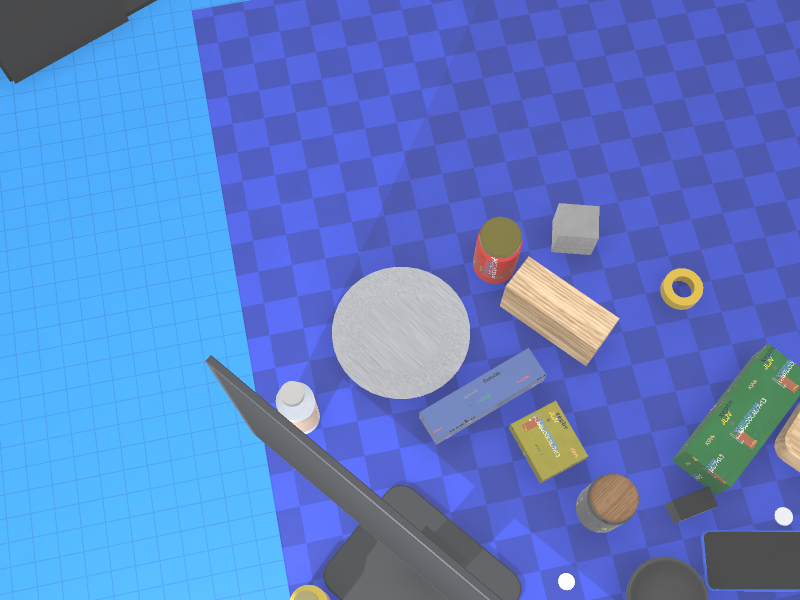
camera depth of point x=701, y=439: 1.3 m
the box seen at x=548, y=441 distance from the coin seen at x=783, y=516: 0.3 m
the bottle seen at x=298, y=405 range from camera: 1.3 m
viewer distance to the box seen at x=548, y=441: 1.4 m
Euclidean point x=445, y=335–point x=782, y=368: 0.5 m
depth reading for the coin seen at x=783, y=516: 1.4 m
